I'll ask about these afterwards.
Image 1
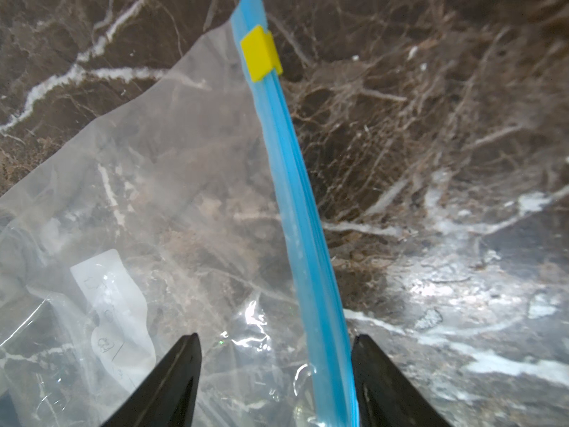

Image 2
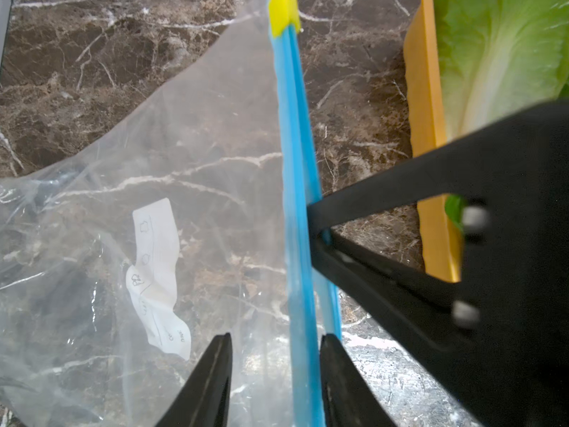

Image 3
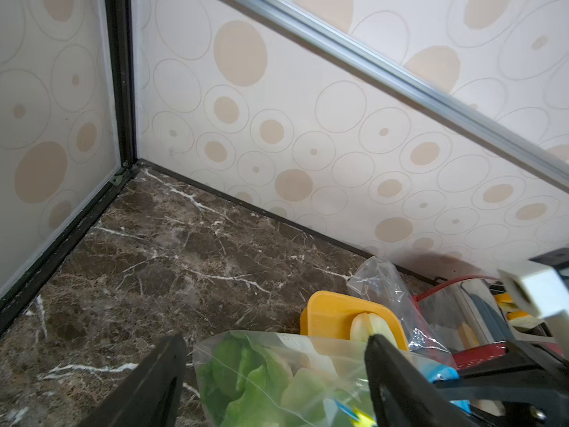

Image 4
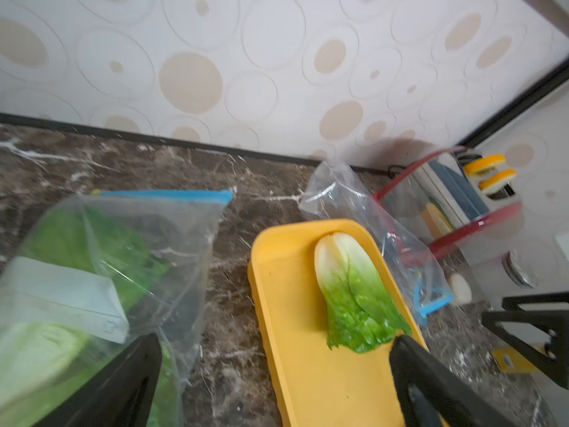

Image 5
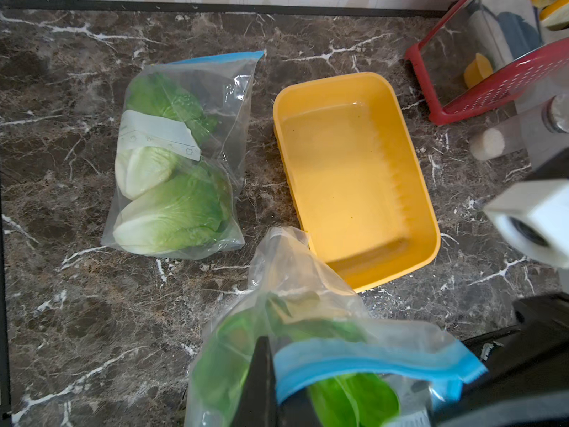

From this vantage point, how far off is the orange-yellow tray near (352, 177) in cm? Roughly 50.1 cm
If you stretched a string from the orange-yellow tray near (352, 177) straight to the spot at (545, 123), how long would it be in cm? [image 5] Roughly 34.2 cm
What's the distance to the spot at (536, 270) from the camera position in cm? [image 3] Roughly 17.5 cm
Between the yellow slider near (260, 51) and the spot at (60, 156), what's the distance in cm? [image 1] Roughly 15.6 cm
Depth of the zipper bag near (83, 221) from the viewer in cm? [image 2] Roughly 25.5 cm
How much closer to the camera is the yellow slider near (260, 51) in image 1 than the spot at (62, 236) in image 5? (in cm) 27.9 cm
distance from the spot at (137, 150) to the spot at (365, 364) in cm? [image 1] Roughly 15.0 cm
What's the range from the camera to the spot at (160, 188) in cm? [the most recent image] Roughly 34.3 cm
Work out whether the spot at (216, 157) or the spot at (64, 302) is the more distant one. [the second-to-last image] The spot at (216, 157)
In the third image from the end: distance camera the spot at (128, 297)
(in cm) Roughly 42.5 cm
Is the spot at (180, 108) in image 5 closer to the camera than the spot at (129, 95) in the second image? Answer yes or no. No
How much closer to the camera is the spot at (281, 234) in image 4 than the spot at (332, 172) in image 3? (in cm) 24.3 cm
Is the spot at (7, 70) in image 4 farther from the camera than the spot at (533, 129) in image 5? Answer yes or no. No
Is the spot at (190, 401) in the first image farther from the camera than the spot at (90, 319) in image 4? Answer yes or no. No
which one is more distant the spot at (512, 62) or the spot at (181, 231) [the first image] The spot at (181, 231)
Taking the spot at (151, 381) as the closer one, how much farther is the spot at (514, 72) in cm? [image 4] Roughly 46.9 cm
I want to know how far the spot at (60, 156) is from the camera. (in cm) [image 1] Roughly 15.4 cm
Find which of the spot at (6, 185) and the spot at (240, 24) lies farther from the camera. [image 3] The spot at (240, 24)
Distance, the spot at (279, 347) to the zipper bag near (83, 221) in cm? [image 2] Roughly 24.9 cm
